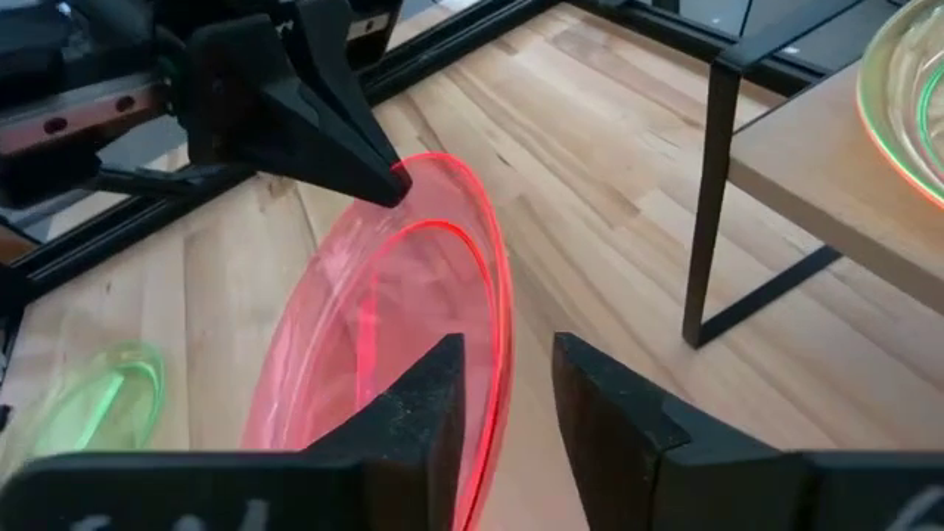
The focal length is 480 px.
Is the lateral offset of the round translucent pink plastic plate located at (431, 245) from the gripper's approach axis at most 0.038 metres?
yep

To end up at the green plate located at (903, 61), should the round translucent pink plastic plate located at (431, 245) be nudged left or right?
right

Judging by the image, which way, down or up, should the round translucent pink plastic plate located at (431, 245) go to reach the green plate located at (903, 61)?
up

